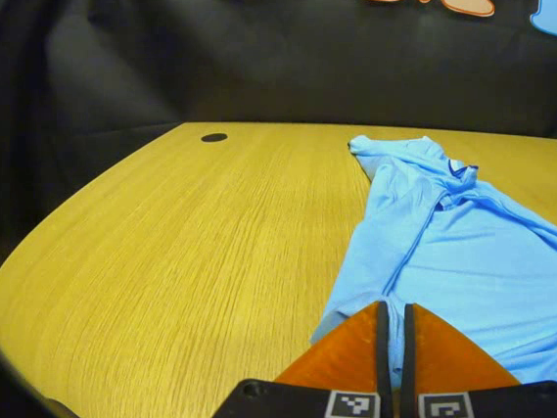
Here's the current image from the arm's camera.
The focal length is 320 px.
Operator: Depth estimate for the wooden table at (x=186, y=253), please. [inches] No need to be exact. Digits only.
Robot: 12
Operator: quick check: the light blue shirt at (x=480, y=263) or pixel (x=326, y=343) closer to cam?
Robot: pixel (x=326, y=343)
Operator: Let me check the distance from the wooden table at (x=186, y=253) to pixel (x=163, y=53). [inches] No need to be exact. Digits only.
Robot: 23
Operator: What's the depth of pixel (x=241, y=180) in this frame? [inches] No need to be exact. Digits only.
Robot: 17
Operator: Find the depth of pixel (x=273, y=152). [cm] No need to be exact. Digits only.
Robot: 52
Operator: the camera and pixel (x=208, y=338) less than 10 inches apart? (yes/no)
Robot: yes
